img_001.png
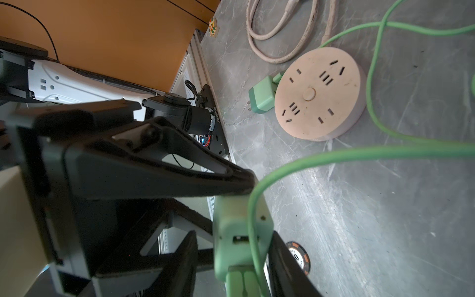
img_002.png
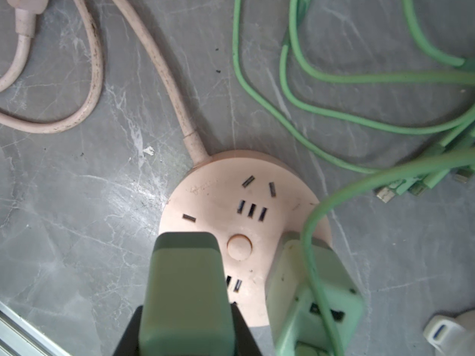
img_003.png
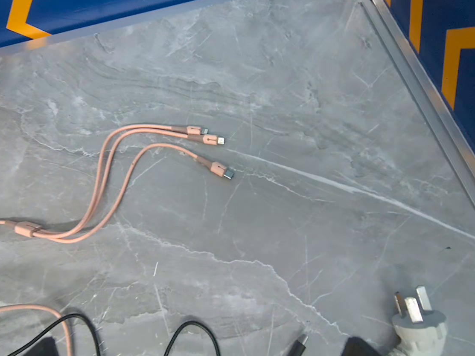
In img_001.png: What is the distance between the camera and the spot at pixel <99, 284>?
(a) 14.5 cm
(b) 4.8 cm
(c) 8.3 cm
(c) 8.3 cm
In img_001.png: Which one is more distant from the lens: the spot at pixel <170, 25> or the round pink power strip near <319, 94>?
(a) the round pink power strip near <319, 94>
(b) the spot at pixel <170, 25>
(b) the spot at pixel <170, 25>
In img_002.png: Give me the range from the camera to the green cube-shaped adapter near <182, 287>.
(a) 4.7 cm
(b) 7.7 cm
(b) 7.7 cm
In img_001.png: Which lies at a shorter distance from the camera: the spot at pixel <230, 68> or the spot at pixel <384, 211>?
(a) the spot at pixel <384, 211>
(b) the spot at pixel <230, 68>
(a) the spot at pixel <384, 211>
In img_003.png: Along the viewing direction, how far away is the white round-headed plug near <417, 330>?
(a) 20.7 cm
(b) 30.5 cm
(a) 20.7 cm
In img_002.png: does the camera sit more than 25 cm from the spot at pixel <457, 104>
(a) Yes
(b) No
(b) No
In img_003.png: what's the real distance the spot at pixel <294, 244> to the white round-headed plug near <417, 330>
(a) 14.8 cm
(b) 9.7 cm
(b) 9.7 cm
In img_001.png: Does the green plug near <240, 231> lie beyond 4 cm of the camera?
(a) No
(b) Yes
(b) Yes
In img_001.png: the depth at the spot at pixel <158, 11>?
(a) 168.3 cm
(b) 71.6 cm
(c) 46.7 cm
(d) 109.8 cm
(c) 46.7 cm
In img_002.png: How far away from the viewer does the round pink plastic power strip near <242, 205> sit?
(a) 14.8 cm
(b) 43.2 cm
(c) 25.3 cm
(a) 14.8 cm
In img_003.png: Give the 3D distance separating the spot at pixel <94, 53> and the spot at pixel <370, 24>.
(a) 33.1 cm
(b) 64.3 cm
(a) 33.1 cm
